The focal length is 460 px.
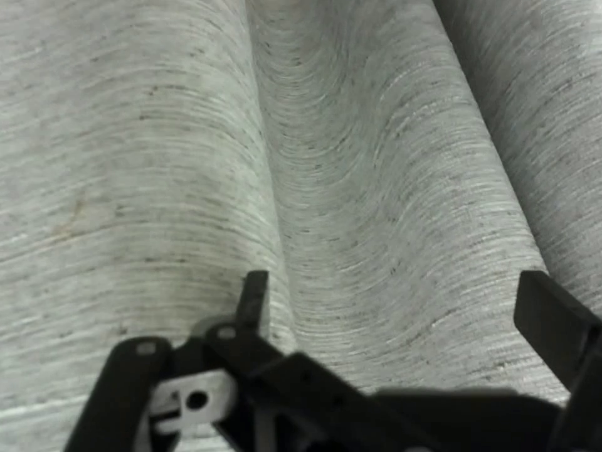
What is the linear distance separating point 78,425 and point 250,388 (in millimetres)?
33

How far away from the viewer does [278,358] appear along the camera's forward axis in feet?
0.328

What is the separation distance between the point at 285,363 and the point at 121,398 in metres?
0.033

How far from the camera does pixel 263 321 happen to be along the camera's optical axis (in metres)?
0.134

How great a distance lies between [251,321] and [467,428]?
60 millimetres

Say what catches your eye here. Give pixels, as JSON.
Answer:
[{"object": "curtain", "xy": [337, 208]}]

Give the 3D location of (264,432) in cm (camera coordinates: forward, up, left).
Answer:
(9.7, -4.4, 0.8)

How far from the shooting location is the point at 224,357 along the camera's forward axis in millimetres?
106

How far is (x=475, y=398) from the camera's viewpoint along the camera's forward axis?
9.4 cm

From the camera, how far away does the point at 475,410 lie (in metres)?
0.090

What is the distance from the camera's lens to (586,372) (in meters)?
0.092

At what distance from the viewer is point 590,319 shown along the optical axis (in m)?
0.125

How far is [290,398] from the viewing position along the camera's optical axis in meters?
0.086

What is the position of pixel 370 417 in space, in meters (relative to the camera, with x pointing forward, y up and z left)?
(0.079, -0.033, -0.012)
